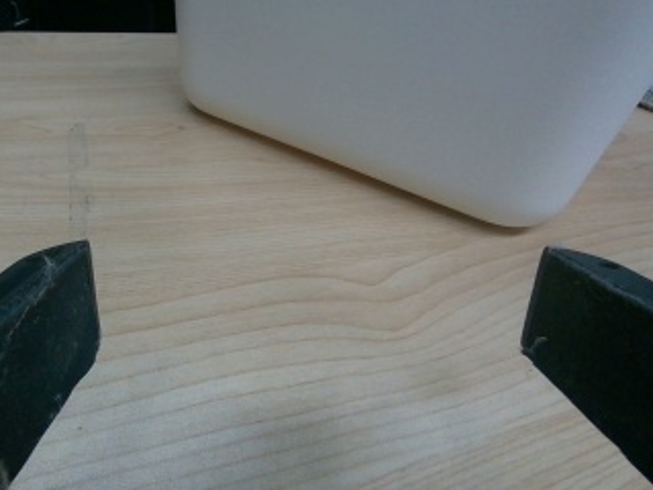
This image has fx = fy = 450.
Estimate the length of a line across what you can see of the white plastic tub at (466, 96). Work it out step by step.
True span ≈ 21.3 cm
Edge pixels: (211, 113), (629, 113)
Apparent span = 629 - 211 = 418 px
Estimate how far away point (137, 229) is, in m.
0.207
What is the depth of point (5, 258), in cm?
18.5
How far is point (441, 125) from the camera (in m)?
0.204
